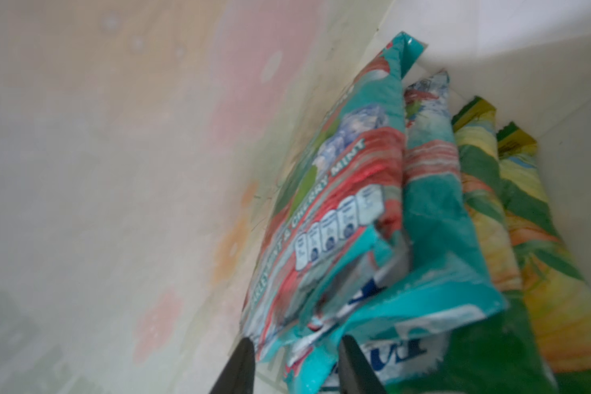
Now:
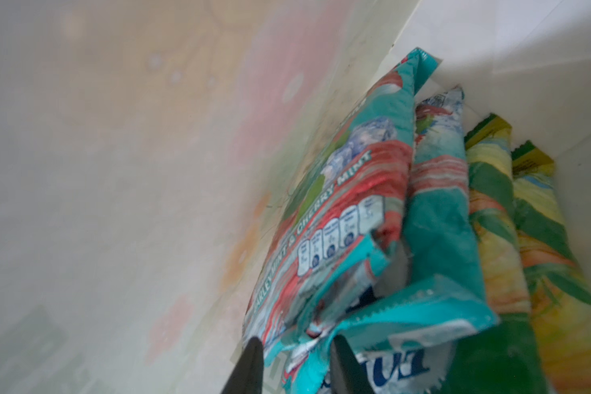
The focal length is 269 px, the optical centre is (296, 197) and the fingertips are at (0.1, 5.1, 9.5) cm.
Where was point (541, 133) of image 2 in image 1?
[523, 114]
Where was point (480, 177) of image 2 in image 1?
[468, 160]
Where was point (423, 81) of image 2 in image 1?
[409, 66]
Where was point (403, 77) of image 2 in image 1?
[390, 62]
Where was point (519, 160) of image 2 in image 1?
[503, 141]
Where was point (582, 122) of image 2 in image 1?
[563, 101]
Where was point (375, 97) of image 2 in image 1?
[363, 84]
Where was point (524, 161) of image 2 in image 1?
[508, 142]
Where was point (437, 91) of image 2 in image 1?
[423, 75]
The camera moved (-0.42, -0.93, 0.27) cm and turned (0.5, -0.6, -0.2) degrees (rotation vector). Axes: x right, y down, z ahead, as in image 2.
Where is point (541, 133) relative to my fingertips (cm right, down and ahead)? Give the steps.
Same point in image 1: (523, 114)
Lens distortion: small, but non-square pixels can throw off triangulation
Estimated depth ≈ 15.4 cm
Right of the camera ≈ 14.1 cm
Down from the camera ≈ -3.5 cm
Offset = (right, down, depth) − fingertips = (14.1, -3.5, 15.4) − (0.1, 5.1, 9.5) = (14.0, -8.6, 5.9) cm
Between the fingers? no
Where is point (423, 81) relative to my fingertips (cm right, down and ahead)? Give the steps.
Same point in image 1: (409, 66)
Lens distortion: small, but non-square pixels can throw off triangulation
Estimated depth ≈ 15.6 cm
Right of the camera ≈ 7.4 cm
Down from the camera ≈ -6.3 cm
Offset = (right, down, depth) − fingertips = (7.4, -6.3, 15.6) − (0.1, 5.1, 9.5) = (7.3, -11.4, 6.1) cm
Between the fingers? no
